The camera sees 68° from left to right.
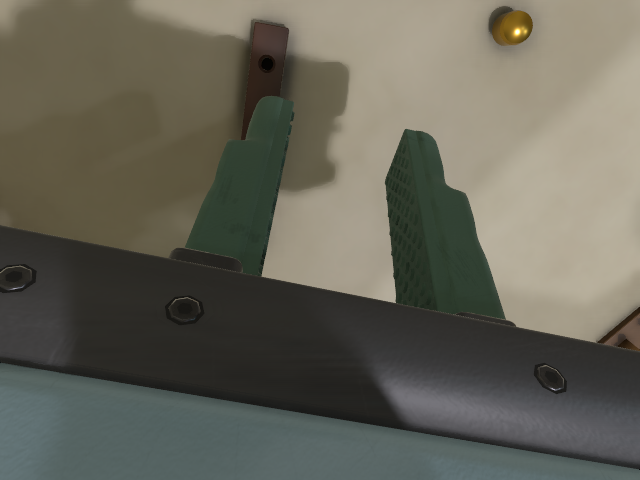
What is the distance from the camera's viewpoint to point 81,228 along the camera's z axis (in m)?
0.223

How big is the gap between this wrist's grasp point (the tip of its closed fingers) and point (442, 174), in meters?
0.036

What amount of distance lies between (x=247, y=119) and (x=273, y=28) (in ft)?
0.123

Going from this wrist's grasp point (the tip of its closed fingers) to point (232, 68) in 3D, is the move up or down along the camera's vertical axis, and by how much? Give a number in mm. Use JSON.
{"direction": "up", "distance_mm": 43}

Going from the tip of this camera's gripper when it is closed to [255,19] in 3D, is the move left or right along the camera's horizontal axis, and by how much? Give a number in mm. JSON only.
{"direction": "left", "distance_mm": 34}

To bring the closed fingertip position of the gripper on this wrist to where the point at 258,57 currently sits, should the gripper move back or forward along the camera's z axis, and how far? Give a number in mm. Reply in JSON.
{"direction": "forward", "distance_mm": 45}

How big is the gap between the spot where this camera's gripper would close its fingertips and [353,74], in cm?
7.0

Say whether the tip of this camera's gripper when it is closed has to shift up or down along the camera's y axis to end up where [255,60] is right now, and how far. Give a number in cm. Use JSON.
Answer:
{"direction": "up", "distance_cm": 4.3}

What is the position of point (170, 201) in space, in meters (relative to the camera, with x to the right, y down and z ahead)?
(-0.069, -0.018, 0.221)

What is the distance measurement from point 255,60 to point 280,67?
1.0 cm

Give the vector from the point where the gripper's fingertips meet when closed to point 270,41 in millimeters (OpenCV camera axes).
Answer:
(-27, -50, 43)

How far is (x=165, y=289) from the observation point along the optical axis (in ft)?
0.203

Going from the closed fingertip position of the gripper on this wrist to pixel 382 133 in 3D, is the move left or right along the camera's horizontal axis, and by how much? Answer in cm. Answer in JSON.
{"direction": "right", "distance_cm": 2.1}

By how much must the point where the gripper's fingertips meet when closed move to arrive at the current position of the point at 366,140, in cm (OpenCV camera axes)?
(1.4, -1.4, 6.6)

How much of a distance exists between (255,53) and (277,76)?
12 millimetres

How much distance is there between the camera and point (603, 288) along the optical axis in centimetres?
24.6

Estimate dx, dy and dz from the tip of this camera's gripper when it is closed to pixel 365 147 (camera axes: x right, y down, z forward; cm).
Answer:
(1.4, -1.1, 6.7)

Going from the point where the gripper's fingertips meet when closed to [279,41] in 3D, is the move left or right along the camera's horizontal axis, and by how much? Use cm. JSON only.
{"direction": "left", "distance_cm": 2.3}

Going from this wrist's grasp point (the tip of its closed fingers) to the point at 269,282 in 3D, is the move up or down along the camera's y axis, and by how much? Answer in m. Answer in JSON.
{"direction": "down", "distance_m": 0.037}

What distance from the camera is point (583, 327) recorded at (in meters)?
0.253
